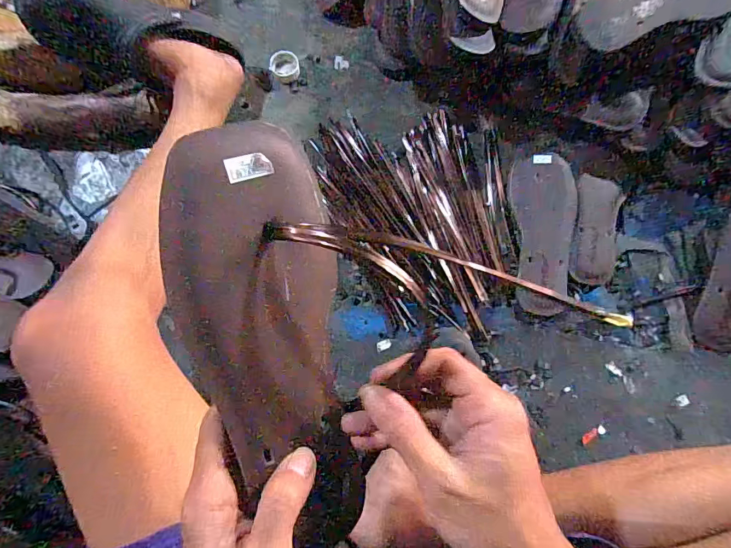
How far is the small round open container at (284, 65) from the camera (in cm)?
62.9
